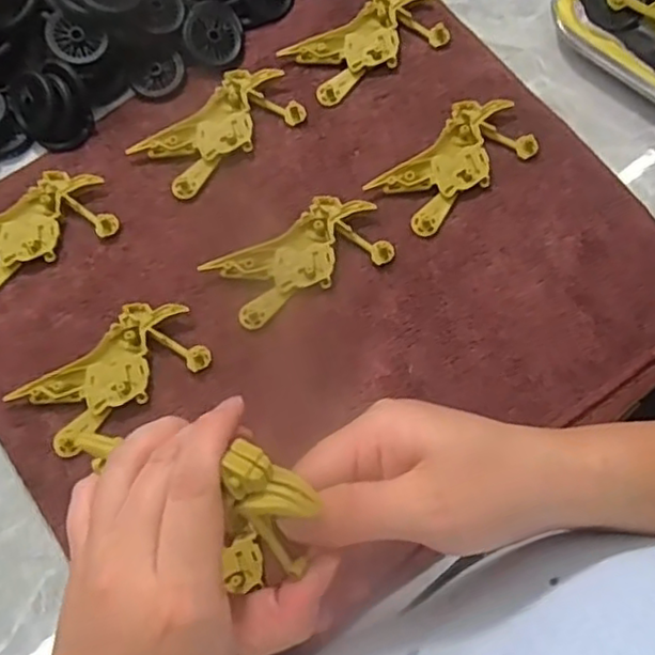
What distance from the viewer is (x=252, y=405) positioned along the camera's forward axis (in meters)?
0.40

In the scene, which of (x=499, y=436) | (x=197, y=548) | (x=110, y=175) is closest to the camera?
(x=197, y=548)

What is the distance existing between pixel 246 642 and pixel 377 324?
0.654 feet

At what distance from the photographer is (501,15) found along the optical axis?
0.48 meters

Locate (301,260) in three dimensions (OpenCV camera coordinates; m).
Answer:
(-0.015, -0.040, 0.413)

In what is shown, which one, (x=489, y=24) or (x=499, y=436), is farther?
(x=489, y=24)

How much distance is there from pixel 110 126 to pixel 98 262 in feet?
0.32

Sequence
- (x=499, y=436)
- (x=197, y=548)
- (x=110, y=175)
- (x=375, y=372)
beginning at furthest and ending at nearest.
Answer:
(x=110, y=175) > (x=375, y=372) > (x=499, y=436) > (x=197, y=548)

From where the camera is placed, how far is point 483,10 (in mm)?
480

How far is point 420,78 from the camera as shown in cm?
45.8

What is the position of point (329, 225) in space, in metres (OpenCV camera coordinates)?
(0.002, -0.061, 0.420)

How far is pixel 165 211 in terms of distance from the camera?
437 mm

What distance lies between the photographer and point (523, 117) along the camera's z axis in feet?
1.45

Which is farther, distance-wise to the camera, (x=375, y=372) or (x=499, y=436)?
(x=375, y=372)

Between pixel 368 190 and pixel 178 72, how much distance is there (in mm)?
155

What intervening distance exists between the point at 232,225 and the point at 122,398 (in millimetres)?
123

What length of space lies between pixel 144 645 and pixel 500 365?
24.5cm

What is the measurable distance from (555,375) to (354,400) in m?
0.12

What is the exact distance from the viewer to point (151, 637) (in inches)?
8.95

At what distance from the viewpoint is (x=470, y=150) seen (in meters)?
0.43

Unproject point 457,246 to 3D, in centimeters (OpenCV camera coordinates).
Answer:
(8.0, -5.0, 42.1)

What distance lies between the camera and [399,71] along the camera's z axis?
0.46 meters

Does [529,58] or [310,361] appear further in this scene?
[529,58]
